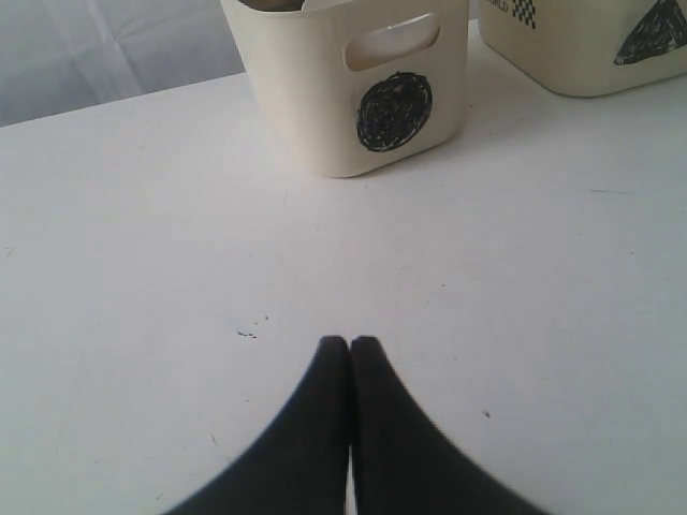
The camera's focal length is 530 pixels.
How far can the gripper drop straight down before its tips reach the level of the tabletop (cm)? about 15.1 centimetres
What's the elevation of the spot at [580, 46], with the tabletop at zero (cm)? about 6.0 centimetres
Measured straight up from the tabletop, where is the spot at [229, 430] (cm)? about 0.0 centimetres
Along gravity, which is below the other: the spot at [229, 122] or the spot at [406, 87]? the spot at [229, 122]
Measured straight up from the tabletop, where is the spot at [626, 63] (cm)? about 4.1 centimetres
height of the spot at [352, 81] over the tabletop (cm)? about 9.3 centimetres
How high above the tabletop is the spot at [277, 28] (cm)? about 14.3 centimetres
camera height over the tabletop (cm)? about 24.9 centimetres
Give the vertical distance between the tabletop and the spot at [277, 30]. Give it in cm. about 14.1 centimetres
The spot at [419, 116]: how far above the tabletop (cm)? about 4.2 centimetres
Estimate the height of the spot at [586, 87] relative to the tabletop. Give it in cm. about 2.1 centimetres
